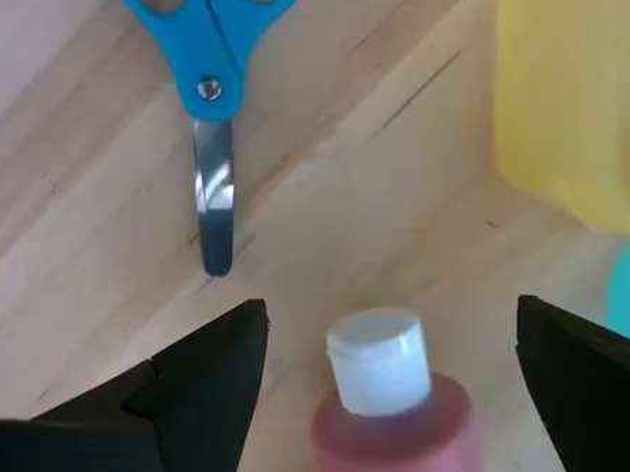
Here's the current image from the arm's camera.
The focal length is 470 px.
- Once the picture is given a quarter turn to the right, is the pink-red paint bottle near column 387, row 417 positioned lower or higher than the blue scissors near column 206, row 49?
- Lower
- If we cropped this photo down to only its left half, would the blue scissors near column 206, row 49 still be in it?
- Yes
